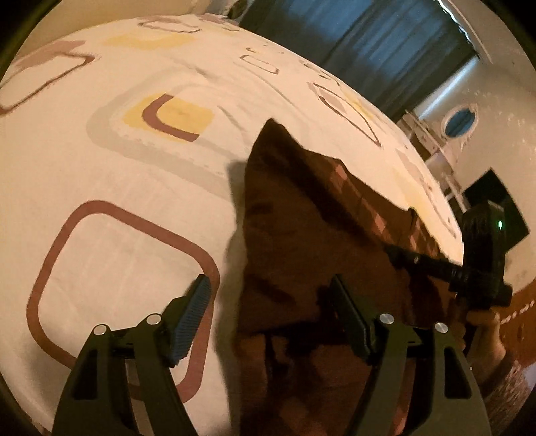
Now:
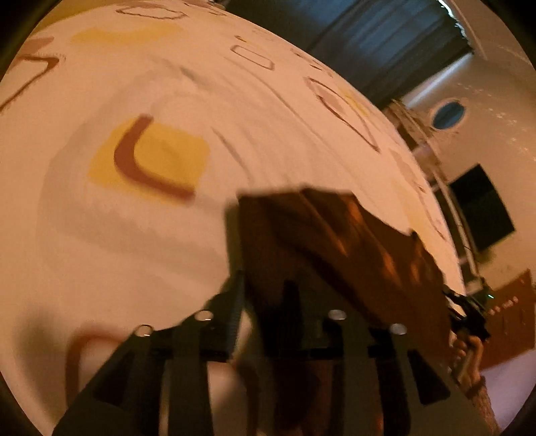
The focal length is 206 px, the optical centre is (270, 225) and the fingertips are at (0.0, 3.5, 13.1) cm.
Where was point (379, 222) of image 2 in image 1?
[370, 189]
